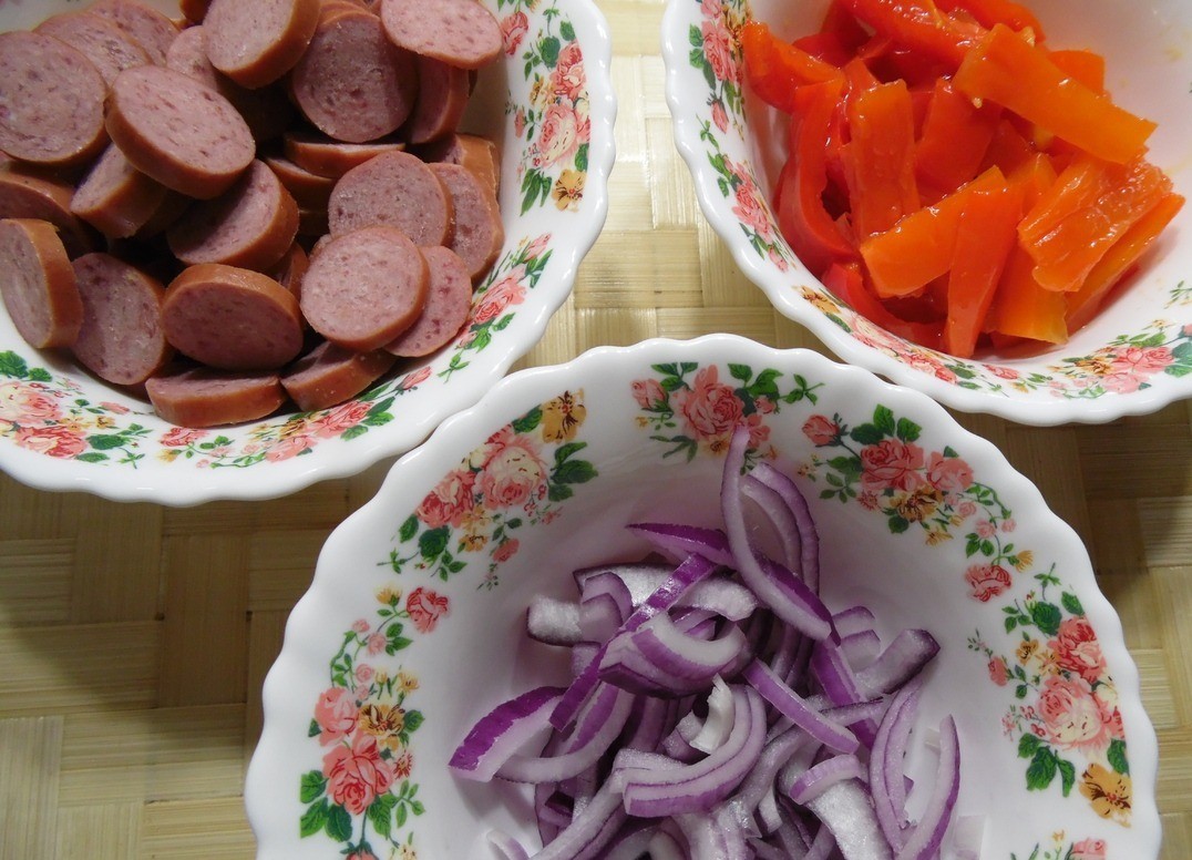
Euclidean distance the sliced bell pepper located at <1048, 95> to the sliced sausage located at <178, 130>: 0.160 m
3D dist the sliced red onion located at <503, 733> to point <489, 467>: 0.046 m
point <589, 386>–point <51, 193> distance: 0.106 m
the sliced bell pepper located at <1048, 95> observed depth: 0.232 m
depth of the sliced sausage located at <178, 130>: 0.218 m
